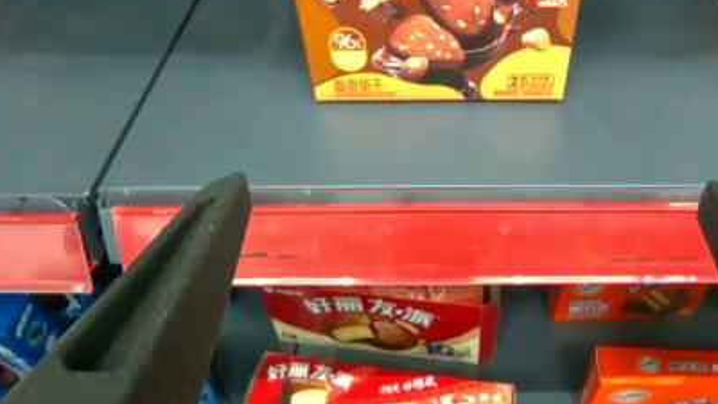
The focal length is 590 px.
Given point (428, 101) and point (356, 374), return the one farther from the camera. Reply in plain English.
Of the pair point (428, 101) and point (356, 374), the one farther out is point (356, 374).

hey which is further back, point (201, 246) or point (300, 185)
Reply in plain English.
Between point (201, 246) and point (300, 185), the object deeper in the scene is point (300, 185).

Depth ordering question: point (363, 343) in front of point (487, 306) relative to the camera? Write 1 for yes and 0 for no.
0

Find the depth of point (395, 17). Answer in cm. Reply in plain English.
Measured from the camera, point (395, 17) is 28.8 cm away.

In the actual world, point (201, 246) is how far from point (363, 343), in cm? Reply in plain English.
The straight-line distance between point (201, 246) and point (363, 343) is 60.2 cm.

